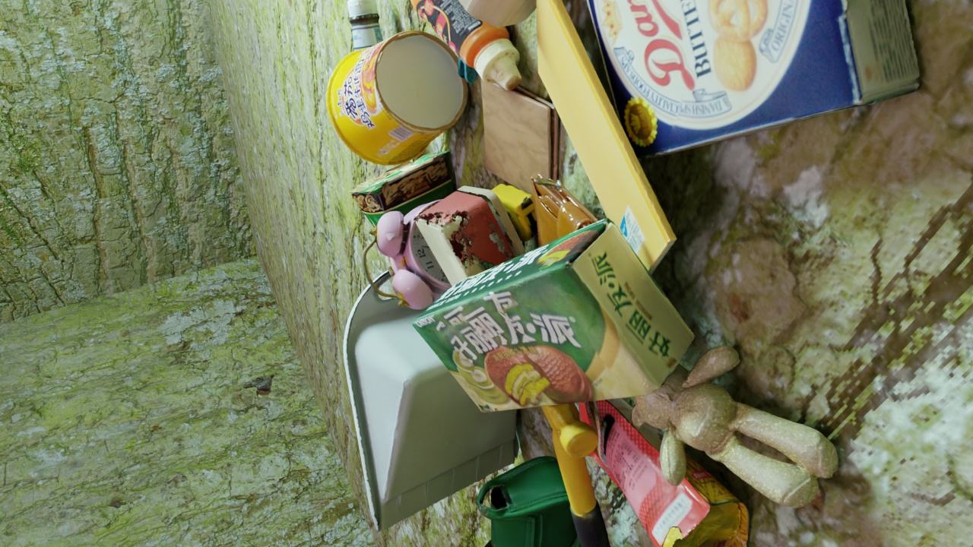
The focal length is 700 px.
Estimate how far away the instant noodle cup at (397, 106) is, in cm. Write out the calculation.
Edges: (333, 127), (462, 77)
Physical size ≈ 15.1 cm
Apparent size = √((462 − 333)² + (127 − 77)²) = 138 px
Distance = focal length × physical size / apparent size = 700 × 15.1 / 138 = 76.6 cm
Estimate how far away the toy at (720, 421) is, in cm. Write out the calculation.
Edges: (669, 375), (804, 506)
Physical size ≈ 13.1 cm
Apparent size = √((804 − 669)² + (506 − 375)²) = 188 px
Distance = focal length × physical size / apparent size = 700 × 13.1 / 188 = 48.8 cm
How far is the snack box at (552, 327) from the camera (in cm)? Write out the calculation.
Edges: (453, 377), (659, 288)
Physical size ≈ 18.5 cm
Apparent size = √((659 − 453)² + (377 − 288)²) = 224 px
Distance = focal length × physical size / apparent size = 700 × 18.5 / 224 = 57.8 cm
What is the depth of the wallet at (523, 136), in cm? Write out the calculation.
Edges: (522, 90), (528, 192)
Physical size ≈ 9.8 cm
Apparent size = √((528 − 522)² + (192 − 90)²) = 102 px
Distance = focal length × physical size / apparent size = 700 × 9.8 / 102 = 67.3 cm
